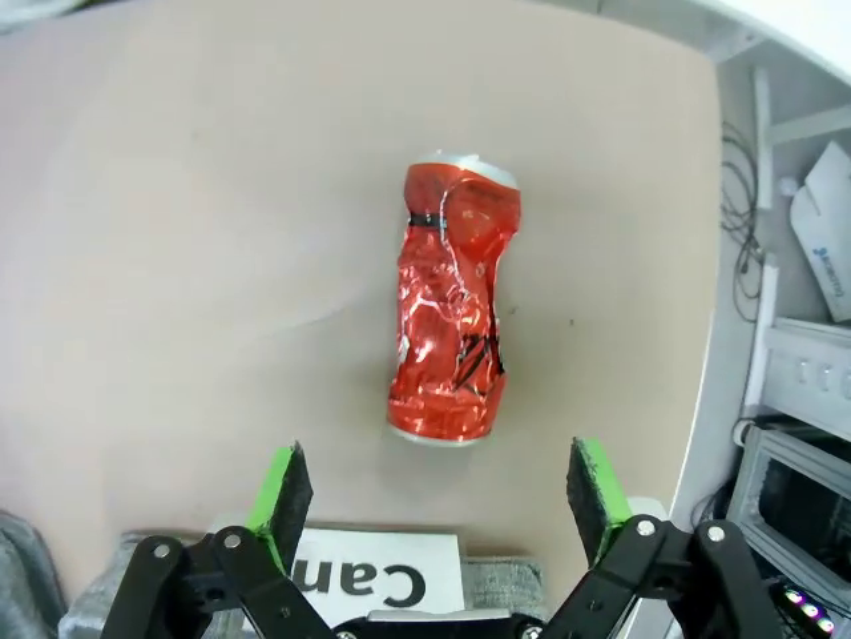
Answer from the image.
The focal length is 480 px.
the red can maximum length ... 12.3cm
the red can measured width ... 4.4cm
